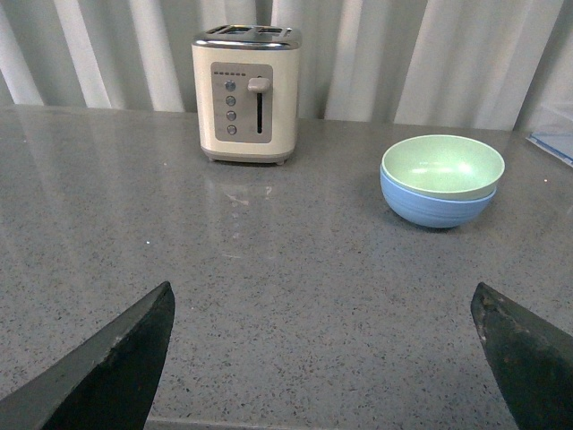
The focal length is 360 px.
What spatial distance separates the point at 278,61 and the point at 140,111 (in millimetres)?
464

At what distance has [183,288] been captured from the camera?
1.075 feet

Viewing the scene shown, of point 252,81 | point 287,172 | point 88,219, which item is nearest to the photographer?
point 88,219

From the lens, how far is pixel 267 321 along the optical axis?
0.30 meters

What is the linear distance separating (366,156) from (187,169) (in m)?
0.30

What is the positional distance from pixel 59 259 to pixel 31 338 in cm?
10.0

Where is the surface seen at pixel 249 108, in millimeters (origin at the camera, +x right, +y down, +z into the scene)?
(-52, -156, 501)

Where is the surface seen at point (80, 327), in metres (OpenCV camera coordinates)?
(-0.166, 0.086, 0.286)

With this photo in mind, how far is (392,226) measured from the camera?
0.43m

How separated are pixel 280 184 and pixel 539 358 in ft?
1.47

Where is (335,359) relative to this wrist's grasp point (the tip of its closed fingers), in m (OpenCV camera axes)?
(0.028, 0.084, 0.168)

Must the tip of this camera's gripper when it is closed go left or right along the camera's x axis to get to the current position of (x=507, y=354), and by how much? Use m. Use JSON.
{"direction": "right", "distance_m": 0.045}

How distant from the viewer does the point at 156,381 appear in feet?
0.29

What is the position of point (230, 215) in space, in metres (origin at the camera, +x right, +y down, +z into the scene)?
(-0.068, -0.006, 0.438)

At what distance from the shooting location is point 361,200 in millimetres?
481

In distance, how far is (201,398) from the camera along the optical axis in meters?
0.24

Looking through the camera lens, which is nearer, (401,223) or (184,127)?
(401,223)

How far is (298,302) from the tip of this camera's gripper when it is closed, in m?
0.22

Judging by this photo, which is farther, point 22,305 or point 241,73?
point 241,73

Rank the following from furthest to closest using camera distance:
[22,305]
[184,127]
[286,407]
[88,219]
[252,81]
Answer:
[184,127], [252,81], [88,219], [22,305], [286,407]

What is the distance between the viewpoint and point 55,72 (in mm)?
787

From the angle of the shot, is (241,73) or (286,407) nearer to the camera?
(286,407)

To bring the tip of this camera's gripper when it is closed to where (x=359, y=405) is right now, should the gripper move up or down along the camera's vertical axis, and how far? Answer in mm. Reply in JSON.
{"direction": "down", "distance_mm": 104}

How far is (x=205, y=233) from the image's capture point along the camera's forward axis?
15.92 inches

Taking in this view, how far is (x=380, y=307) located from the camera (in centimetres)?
31.7

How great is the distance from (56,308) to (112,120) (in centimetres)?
55.5

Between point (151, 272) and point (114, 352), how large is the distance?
29.1 centimetres
